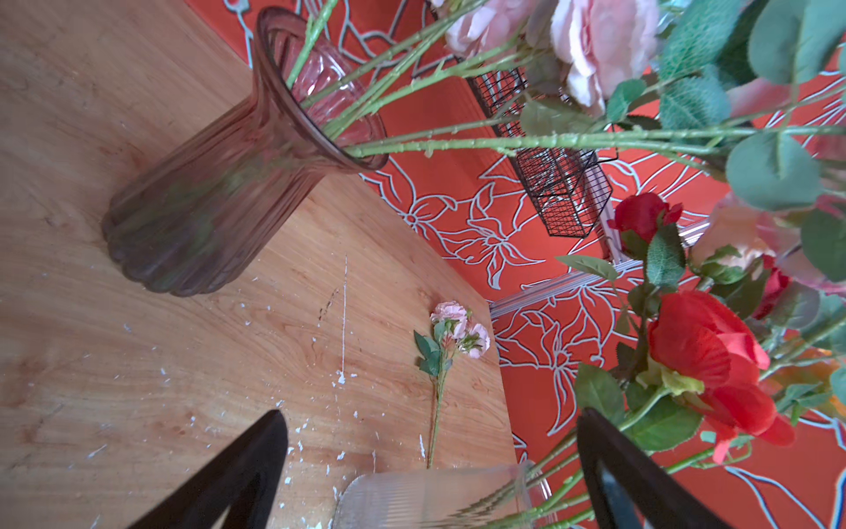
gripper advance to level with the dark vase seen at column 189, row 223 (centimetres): 13.3
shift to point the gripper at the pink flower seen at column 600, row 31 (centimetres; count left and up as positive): -9.0, 11.5
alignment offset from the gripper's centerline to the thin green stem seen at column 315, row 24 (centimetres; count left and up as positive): 6.8, 12.4
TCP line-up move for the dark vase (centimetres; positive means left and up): 16.4, 1.4
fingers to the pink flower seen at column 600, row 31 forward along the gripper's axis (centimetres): 12.1
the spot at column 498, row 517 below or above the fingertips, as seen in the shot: below
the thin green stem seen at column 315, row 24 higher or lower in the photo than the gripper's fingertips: higher
